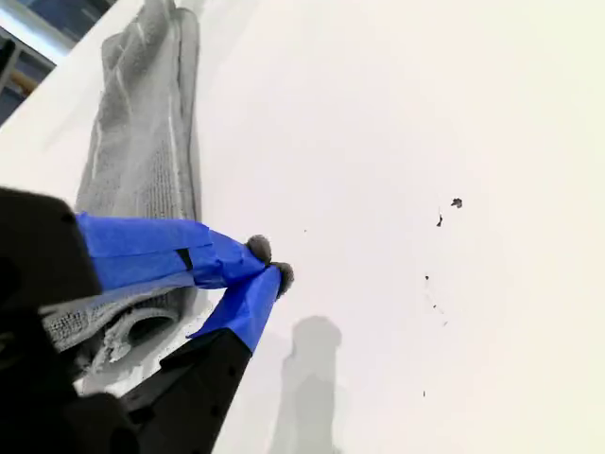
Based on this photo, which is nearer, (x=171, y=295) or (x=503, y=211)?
(x=503, y=211)

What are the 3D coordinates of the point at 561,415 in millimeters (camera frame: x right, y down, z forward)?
(62, 46, 104)

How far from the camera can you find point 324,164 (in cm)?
19.3

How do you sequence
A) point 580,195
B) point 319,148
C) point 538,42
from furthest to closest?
1. point 319,148
2. point 538,42
3. point 580,195

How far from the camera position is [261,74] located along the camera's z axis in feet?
0.850

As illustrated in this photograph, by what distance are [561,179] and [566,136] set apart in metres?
0.015

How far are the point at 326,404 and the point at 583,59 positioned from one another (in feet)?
0.461

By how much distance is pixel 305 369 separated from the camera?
0.154m

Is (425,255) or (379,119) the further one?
(379,119)

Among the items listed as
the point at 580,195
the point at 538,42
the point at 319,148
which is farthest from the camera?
the point at 319,148

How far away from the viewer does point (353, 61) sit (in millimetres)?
211

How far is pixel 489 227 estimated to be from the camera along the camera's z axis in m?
0.134

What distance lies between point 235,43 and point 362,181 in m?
0.178

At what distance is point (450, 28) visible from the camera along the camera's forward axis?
0.590 feet

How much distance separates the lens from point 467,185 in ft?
0.476

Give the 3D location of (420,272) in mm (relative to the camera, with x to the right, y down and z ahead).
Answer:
(38, 16, 142)

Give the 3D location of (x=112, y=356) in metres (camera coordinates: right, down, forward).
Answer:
(-0.095, 0.064, 0.211)

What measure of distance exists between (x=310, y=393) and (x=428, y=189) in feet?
0.273

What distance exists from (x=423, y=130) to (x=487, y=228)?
5.0 centimetres

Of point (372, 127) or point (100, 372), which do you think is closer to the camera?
point (372, 127)

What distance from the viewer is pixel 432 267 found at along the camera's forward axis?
0.140 metres

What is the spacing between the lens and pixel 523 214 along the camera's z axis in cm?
13.0

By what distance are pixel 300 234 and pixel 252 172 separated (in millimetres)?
56
